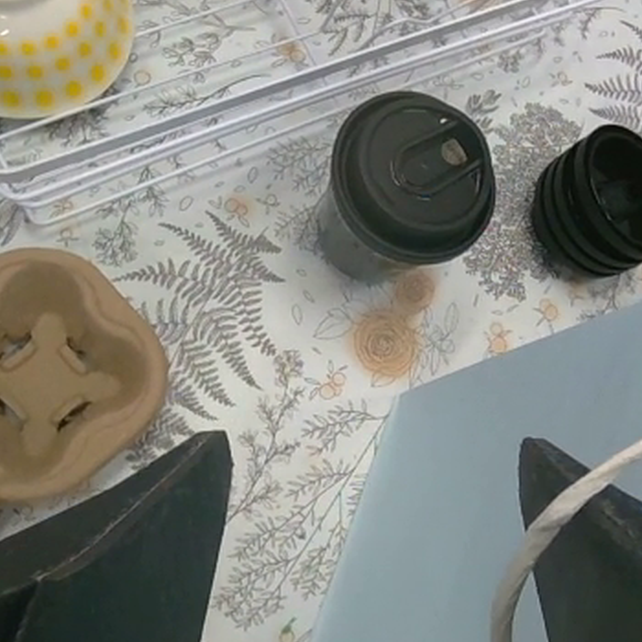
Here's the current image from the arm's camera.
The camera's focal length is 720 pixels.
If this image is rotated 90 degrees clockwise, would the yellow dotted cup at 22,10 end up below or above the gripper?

Above.

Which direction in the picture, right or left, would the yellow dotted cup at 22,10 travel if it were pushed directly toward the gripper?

Right.

